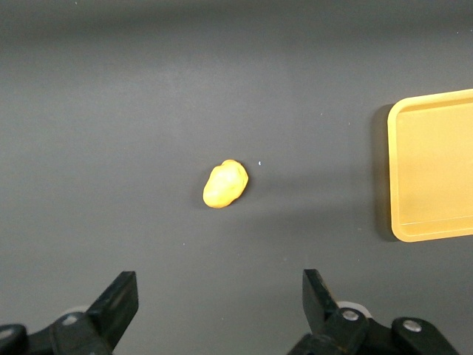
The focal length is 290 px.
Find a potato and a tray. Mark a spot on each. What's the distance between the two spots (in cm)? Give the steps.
Potato: pixel (224, 185), depth ≈ 49.5 cm
Tray: pixel (395, 177), depth ≈ 51.6 cm
Difference in the image plane ≈ 30.8 cm
Depth difference = 51.6 − 49.5 = 2.1 cm
Total distance = √(difference in the image plane² + depth difference²) = √(30.8² + 2.1²) = 30.9 cm
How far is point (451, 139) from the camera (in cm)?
51.9
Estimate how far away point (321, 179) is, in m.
0.545
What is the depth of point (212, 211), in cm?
56.1
